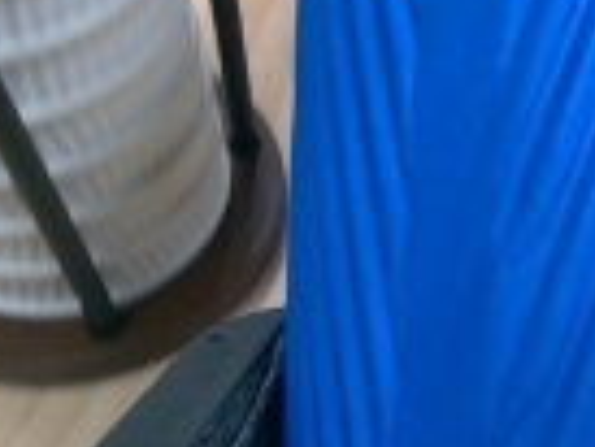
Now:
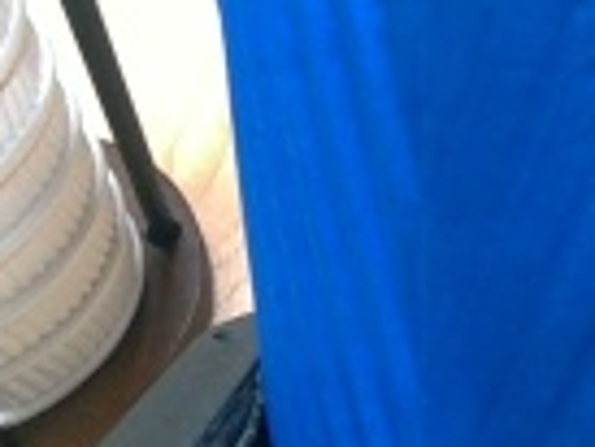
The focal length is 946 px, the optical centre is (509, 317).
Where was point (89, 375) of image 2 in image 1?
[184, 264]
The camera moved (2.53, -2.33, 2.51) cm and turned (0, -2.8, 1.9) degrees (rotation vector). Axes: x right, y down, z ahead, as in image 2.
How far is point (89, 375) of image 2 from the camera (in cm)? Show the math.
Same point in image 1: (184, 264)
Lens distortion: small
Without the rotation = (184, 264) rotated by (0, 2.8, -1.9) degrees = (233, 275)
Shift in x = 233 - 89 = 144 px
Pixels from centre = 233 - 509 = -276 px
Depth = (focal length * move right - pixels from centre * move ahead) / shift = (946 * 2.53 - (-276) * 2.51) / 144 = (2393.38 - (-692.76)) / 144 = 3086.14 / 144 = 21.4 cm
